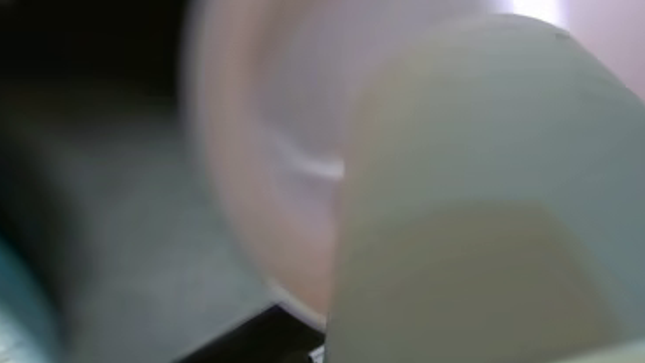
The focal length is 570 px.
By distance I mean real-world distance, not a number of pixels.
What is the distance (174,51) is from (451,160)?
79 mm

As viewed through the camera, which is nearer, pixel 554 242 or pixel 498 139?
pixel 554 242

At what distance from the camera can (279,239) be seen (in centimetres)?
16.2

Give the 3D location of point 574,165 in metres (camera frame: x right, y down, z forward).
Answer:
(0.040, -0.002, 0.089)

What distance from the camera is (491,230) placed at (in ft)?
0.266

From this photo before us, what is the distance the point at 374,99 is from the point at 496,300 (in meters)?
0.082

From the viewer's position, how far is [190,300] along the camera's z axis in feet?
0.537

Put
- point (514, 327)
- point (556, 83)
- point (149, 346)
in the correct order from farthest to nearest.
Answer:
point (149, 346) → point (556, 83) → point (514, 327)

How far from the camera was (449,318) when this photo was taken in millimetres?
73

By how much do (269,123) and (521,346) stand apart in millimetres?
101

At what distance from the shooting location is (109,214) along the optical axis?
0.151 meters

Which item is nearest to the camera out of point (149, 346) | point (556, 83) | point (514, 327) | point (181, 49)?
point (514, 327)

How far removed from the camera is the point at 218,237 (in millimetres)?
160

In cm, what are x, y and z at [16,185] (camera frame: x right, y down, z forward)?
(-7.8, 0.1, 14.3)

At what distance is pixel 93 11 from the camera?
0.445 feet

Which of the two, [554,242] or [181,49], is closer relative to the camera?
[554,242]

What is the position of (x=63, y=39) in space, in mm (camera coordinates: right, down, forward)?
(-62, -34, 136)

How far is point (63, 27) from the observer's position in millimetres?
135

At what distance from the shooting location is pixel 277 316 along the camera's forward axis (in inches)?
6.72

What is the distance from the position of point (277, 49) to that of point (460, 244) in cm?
8.5

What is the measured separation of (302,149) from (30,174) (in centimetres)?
7.0

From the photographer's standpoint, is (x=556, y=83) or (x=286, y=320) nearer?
(x=556, y=83)

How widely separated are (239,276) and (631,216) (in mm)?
111
